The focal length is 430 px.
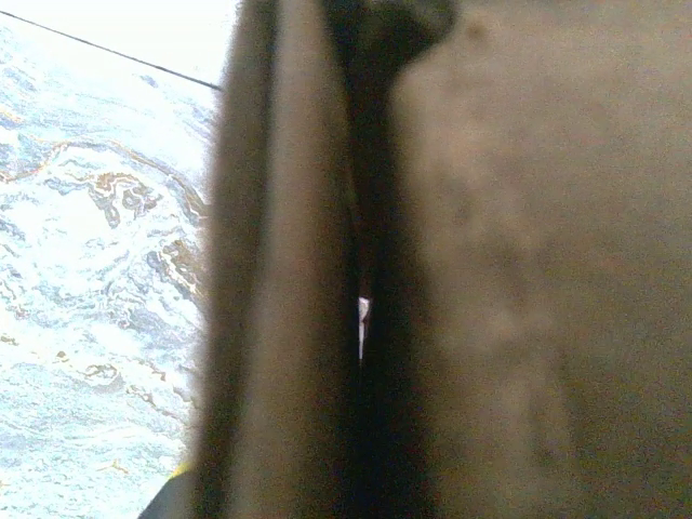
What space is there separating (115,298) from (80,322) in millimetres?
29

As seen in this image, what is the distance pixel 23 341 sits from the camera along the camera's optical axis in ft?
0.977

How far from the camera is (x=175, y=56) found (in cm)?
38.8

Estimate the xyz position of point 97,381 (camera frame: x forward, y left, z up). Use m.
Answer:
(0.316, 0.191, -0.091)

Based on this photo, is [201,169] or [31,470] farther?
[201,169]

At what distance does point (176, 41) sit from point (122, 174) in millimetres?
127

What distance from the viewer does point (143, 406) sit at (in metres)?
0.329

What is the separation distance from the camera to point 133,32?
36.1 centimetres

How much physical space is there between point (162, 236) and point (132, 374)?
11.6 cm

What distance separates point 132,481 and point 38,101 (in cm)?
30.7

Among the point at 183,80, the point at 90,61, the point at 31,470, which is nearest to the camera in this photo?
the point at 31,470

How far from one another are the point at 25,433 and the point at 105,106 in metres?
0.263

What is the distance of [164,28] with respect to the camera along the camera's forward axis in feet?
1.170

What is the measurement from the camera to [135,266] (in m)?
0.349

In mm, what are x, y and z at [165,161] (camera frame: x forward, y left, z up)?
(382, 168, 89)

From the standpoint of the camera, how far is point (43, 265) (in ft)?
1.030

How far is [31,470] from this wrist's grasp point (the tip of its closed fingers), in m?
0.309

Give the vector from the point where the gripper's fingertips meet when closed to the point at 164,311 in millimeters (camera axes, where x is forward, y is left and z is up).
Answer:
(260, 157, -8)

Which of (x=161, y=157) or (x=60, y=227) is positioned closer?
(x=60, y=227)

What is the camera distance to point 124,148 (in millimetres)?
365

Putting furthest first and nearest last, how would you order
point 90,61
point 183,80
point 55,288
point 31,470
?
point 183,80, point 90,61, point 55,288, point 31,470

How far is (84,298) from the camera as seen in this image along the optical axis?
1.061ft

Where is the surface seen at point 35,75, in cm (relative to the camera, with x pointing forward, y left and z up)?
(34.0, 25.6, 15.0)

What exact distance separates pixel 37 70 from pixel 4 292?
18.2 cm

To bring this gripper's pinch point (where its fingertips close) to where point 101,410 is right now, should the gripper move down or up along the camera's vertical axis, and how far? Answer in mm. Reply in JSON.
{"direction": "down", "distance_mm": 77}

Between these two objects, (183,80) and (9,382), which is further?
(183,80)
